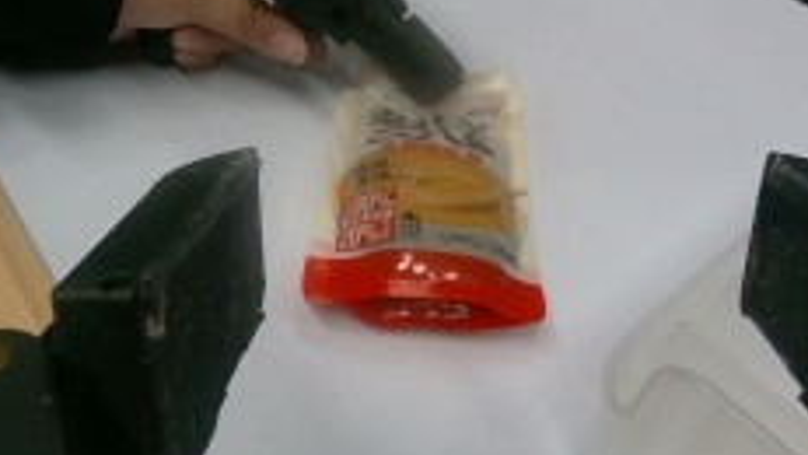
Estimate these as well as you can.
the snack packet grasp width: 85 mm
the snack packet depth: 291 mm
